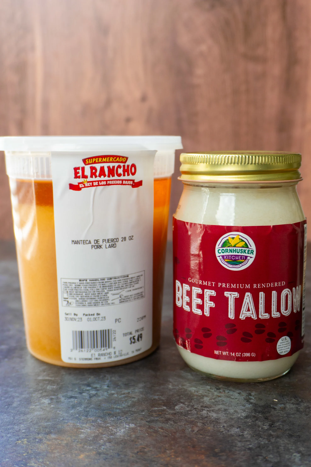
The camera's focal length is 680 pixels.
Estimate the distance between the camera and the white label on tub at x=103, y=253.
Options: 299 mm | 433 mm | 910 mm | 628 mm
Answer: 433 mm
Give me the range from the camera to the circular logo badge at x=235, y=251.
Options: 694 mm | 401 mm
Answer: 401 mm
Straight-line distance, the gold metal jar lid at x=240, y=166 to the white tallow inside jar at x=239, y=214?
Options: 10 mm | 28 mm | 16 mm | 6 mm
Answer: 28 mm
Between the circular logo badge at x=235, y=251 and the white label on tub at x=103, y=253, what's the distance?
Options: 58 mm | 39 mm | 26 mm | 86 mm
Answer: 86 mm
